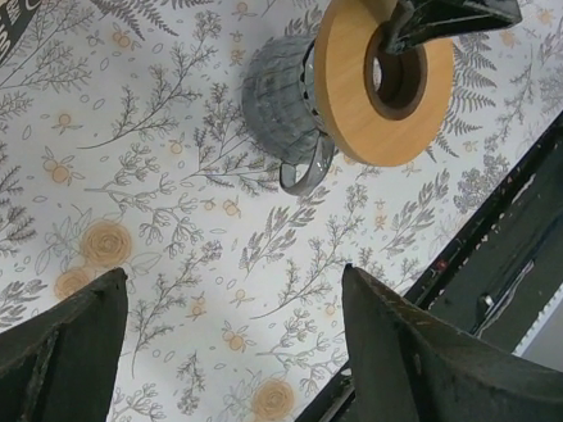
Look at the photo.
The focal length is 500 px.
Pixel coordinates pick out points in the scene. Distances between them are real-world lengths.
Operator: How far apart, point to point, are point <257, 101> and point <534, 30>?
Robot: Approx. 34.5 cm
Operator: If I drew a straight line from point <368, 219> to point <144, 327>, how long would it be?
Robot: Approx. 22.7 cm
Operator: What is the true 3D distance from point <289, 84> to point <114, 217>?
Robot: Approx. 17.0 cm
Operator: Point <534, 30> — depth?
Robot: Approx. 55.8 cm
